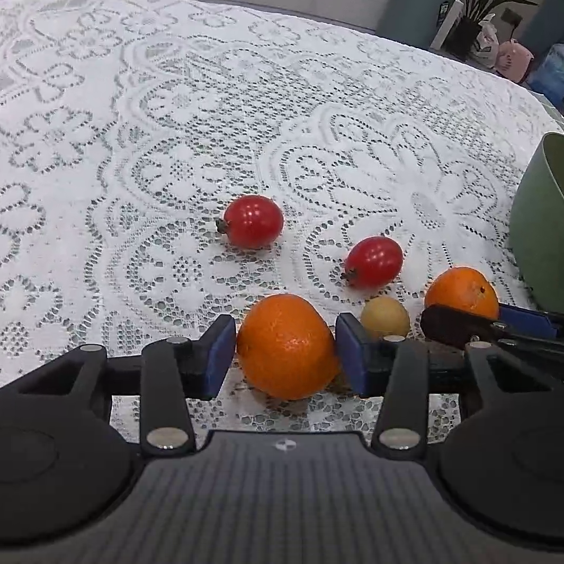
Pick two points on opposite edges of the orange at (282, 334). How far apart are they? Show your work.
Physical size ~ 4.3 cm
Endpoints: (274, 294), (297, 400)
Apparent size = sqrt((297 - 274)**2 + (400 - 294)**2) = 108 px
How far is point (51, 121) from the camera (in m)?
0.239
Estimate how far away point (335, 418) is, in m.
0.177
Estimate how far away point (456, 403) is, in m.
0.196
